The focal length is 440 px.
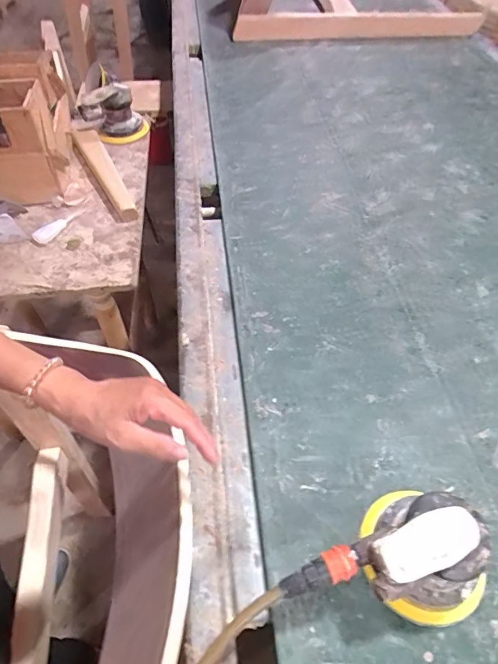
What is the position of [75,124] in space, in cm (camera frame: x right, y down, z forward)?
(-36.8, -44.1, 92.8)

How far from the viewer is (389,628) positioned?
0.40 metres

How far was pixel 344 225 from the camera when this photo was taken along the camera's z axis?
0.75 meters

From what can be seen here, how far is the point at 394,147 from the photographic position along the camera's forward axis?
0.90 metres

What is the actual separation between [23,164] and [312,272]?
521 mm

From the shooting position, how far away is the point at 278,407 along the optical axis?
535 mm

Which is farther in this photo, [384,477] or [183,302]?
[183,302]

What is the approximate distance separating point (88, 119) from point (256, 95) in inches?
15.10

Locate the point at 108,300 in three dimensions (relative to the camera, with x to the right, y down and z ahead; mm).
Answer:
(-271, -61, 840)

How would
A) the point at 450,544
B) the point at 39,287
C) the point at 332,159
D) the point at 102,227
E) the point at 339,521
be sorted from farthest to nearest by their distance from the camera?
the point at 332,159 → the point at 102,227 → the point at 39,287 → the point at 339,521 → the point at 450,544

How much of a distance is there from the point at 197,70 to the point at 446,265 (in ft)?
2.61

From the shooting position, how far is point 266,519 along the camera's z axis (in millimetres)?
455

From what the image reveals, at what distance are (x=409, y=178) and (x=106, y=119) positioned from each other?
626 mm

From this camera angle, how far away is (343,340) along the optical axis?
0.60m

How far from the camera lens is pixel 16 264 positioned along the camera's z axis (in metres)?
0.72

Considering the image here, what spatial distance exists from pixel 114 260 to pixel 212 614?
526 millimetres

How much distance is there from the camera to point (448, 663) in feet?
1.26

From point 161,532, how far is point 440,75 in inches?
49.90

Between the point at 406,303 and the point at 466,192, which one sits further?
the point at 466,192

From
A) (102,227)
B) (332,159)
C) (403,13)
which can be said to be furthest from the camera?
(403,13)

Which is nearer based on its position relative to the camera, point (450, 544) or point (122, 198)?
point (450, 544)

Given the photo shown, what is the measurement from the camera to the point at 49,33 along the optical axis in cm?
114.6

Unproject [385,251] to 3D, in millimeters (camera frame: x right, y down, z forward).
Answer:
(223, -132, 715)
